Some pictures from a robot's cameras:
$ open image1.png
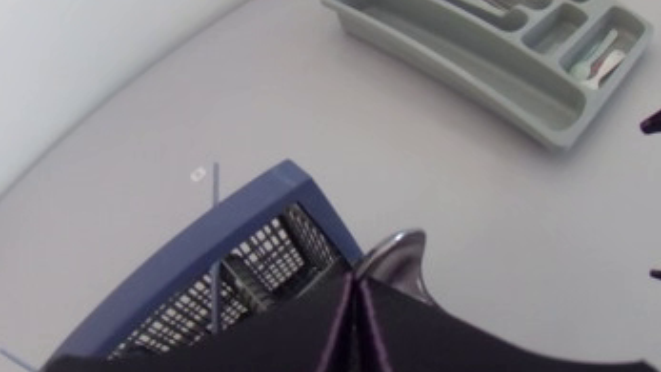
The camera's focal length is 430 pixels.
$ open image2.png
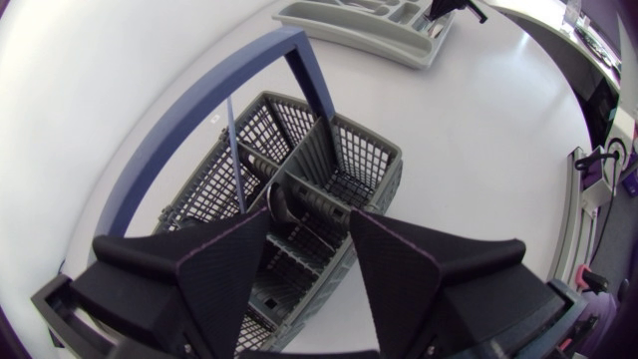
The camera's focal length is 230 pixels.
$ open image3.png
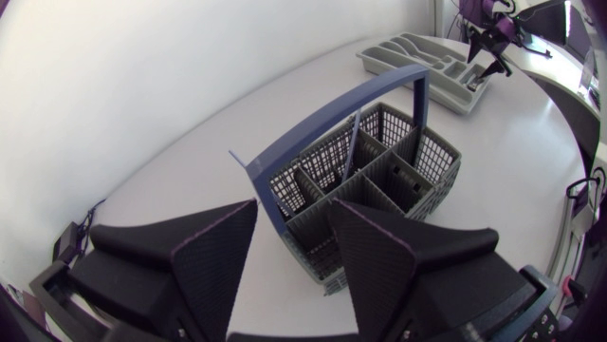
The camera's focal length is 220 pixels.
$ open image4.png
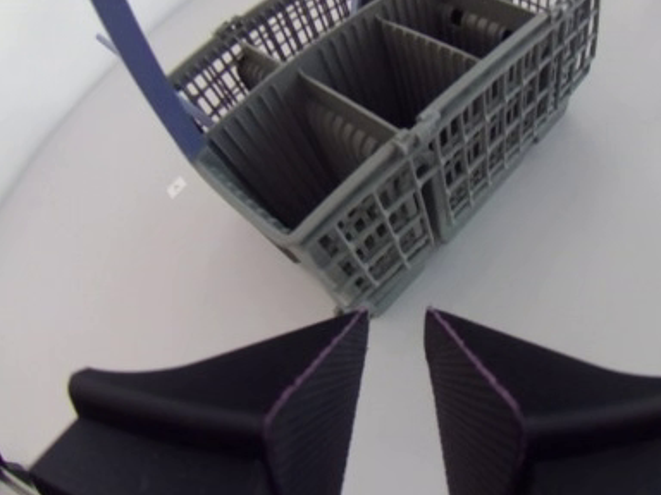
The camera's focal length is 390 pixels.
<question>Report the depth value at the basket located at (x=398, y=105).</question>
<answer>8.6 inches.</answer>
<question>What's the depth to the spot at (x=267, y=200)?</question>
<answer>7.8 inches.</answer>
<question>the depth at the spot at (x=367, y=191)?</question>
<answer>5.0 inches.</answer>
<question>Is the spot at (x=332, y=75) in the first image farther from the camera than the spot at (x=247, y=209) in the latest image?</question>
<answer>Yes.</answer>
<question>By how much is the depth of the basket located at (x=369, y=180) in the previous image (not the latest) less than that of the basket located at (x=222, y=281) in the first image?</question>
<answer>2.4 inches.</answer>
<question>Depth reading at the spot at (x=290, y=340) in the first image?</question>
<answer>2.5 inches.</answer>
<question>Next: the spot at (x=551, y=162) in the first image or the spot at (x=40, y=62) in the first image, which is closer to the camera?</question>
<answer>The spot at (x=551, y=162) in the first image.</answer>
